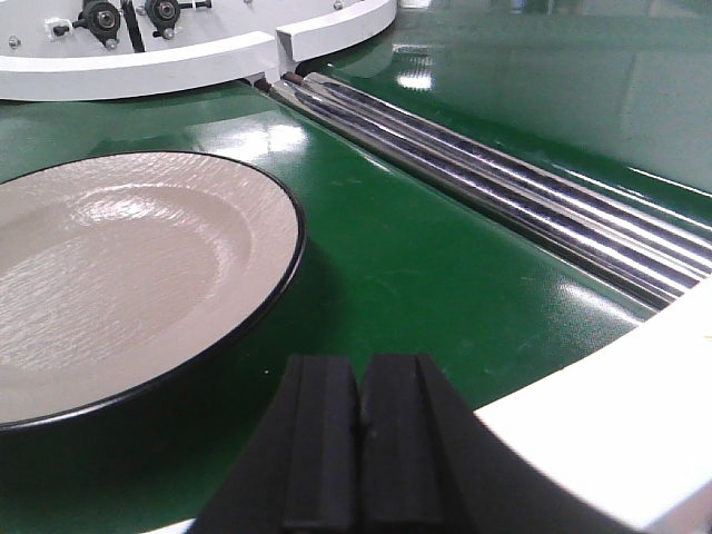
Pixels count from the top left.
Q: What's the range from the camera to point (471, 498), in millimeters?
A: approx. 68 millimeters
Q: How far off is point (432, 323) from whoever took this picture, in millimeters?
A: approx. 295 millimeters
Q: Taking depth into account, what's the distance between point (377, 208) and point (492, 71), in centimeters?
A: approx. 29.1 centimeters
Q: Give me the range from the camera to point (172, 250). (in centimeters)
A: approx. 32.2 centimeters
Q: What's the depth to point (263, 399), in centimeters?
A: approx. 25.8 centimeters
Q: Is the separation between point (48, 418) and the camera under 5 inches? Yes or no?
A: no
